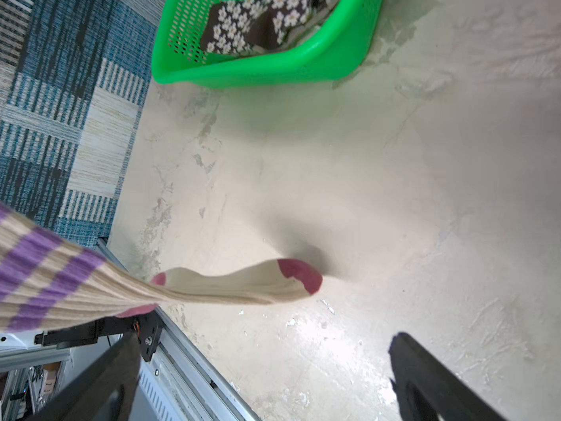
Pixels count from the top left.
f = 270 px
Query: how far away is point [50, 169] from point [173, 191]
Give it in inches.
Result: 14.6
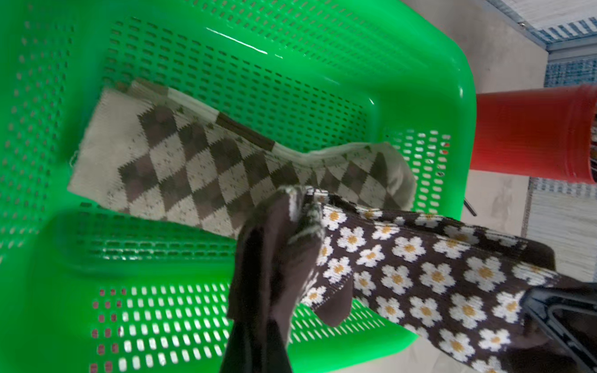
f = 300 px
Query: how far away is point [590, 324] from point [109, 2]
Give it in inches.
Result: 13.9
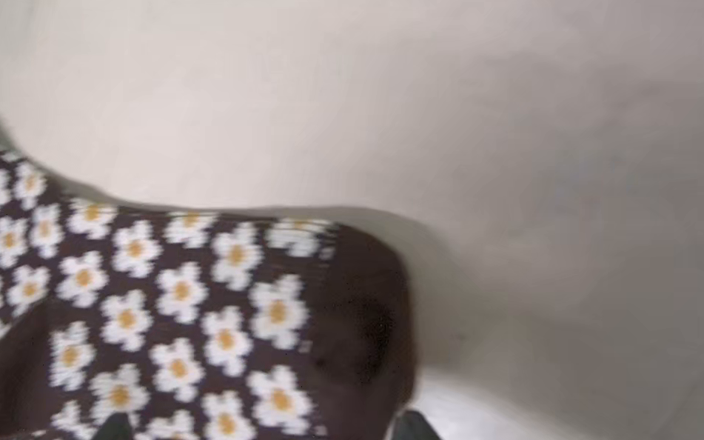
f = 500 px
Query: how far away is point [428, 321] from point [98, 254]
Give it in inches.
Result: 4.9
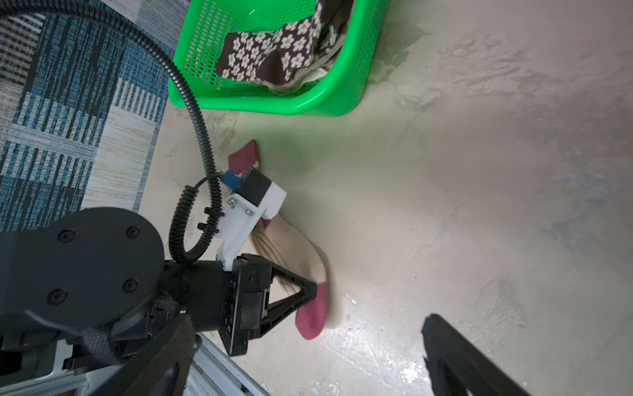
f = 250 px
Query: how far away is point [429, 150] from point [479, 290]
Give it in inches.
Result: 5.1
